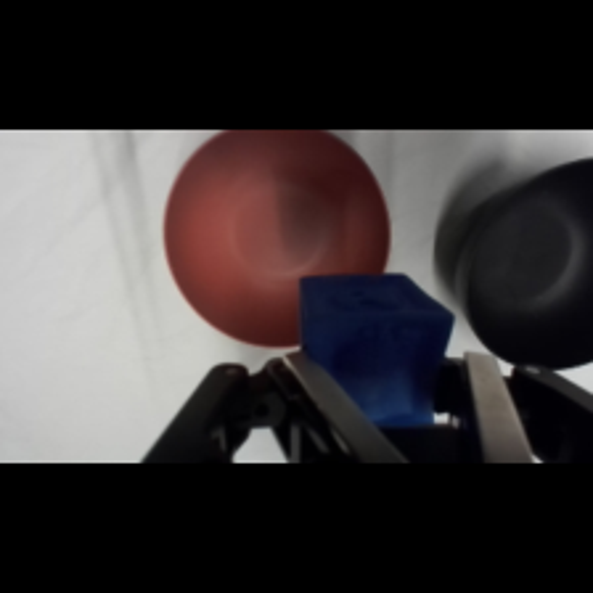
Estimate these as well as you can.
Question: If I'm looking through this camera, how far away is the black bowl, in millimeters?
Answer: around 314 millimetres

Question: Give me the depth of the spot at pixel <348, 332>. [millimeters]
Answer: around 115 millimetres

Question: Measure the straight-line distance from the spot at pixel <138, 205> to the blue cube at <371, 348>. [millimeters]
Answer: around 266 millimetres

